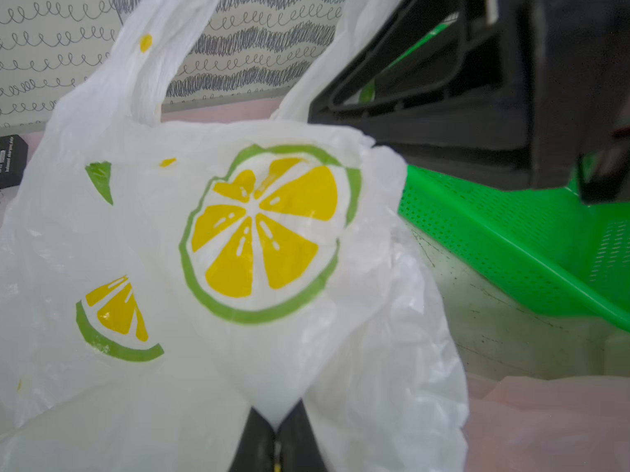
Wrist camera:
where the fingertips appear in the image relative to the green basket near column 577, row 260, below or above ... below
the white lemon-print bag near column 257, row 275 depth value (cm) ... 9.0
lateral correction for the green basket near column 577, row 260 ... right
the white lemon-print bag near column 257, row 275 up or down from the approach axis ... up
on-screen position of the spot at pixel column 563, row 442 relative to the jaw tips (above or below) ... below
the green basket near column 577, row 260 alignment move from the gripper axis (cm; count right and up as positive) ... 36.9, -9.6
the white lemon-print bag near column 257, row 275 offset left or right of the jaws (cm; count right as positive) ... -0.7
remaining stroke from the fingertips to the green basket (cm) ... 22.8
